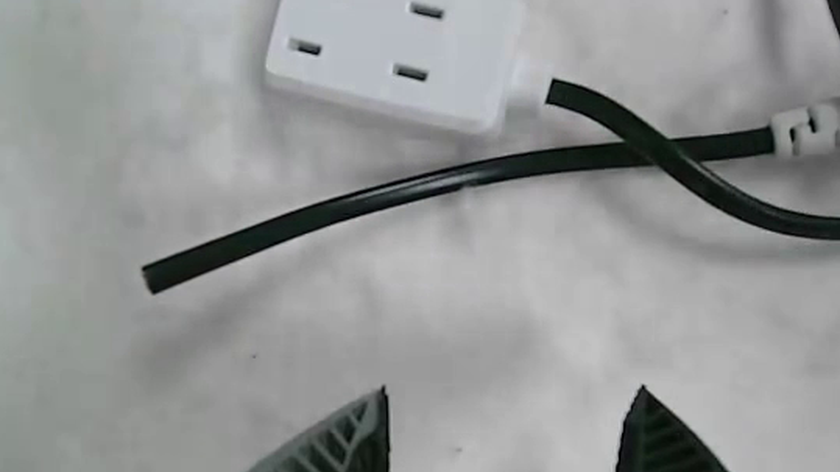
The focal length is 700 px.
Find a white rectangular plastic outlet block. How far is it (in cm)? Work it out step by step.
Location: (393, 41)
Edge pixels: (277, 11), (513, 68)
Size in the image = √((513 − 277)² + (68 − 11)²) = 243 px
Actual size ≈ 4.8 cm
Distance from the camera = focal length × actual size / size in the image = 700 × 4.8 / 243 = 13.8 cm
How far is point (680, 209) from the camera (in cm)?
14.5
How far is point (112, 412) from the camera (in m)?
0.17
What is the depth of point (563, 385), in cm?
14.9
